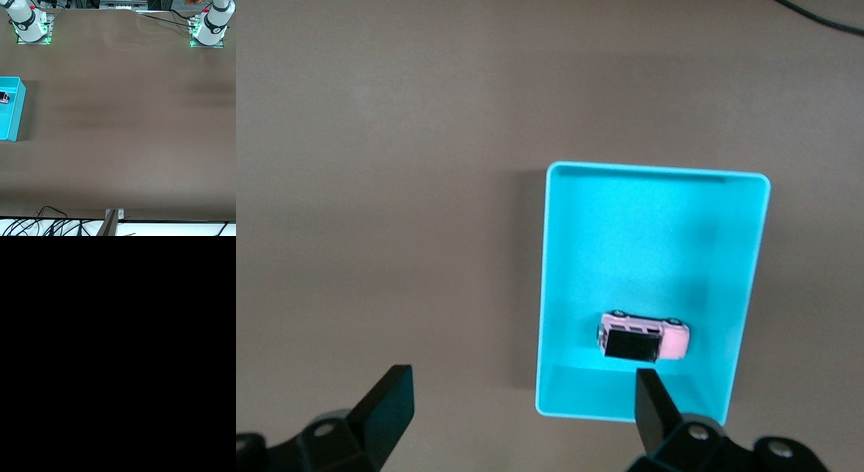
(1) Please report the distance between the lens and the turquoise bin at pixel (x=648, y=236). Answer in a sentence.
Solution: The distance between the camera and the turquoise bin at pixel (x=648, y=236) comes out to 52.6 cm.
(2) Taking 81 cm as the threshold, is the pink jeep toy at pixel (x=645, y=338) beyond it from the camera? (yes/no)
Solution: No.
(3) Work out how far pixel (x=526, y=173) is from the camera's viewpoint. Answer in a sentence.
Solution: In camera coordinates, pixel (x=526, y=173) has a depth of 52.0 cm.
